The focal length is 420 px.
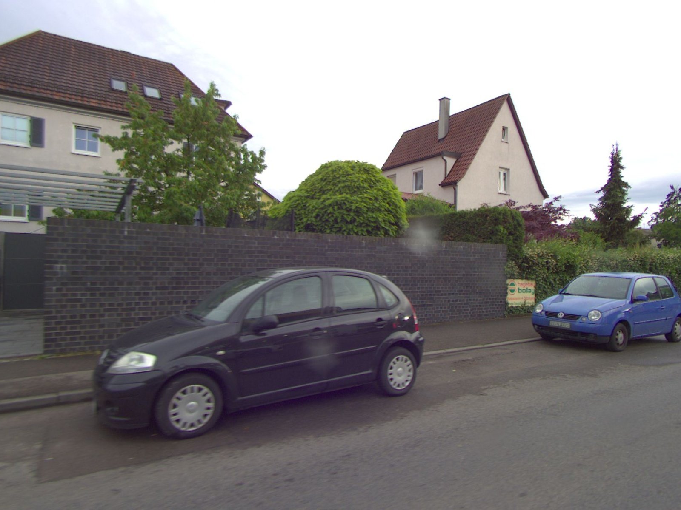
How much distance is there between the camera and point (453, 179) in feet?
72.2

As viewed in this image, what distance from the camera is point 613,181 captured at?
1906cm

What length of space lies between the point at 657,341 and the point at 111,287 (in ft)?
34.3

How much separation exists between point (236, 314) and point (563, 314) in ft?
22.5

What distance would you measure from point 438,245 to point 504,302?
3006mm

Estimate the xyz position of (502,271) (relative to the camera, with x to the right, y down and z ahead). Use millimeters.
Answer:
(4399, 428, 11466)

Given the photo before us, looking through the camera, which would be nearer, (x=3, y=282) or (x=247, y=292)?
(x=247, y=292)

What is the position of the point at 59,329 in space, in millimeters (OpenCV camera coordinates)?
(-4176, 1062, 6146)

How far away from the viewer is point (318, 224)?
33.6ft

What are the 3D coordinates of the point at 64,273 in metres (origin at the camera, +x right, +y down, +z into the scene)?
(-4.17, 0.27, 6.26)

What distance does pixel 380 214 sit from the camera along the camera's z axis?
10.3 metres

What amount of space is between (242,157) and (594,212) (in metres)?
15.7

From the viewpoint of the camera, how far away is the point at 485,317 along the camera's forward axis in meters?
10.7

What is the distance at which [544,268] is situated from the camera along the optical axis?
12.5 metres

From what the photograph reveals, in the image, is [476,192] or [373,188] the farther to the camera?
[476,192]

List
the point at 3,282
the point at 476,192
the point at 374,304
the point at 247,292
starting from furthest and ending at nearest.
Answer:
the point at 476,192
the point at 3,282
the point at 374,304
the point at 247,292

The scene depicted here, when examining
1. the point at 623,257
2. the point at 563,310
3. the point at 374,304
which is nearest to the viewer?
the point at 374,304

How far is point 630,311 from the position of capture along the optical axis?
8.29 metres

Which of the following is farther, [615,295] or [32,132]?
[32,132]

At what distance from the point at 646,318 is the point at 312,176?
26.3 feet

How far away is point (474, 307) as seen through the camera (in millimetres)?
10978

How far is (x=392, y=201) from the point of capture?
1072 cm

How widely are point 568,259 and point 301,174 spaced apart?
8397 mm
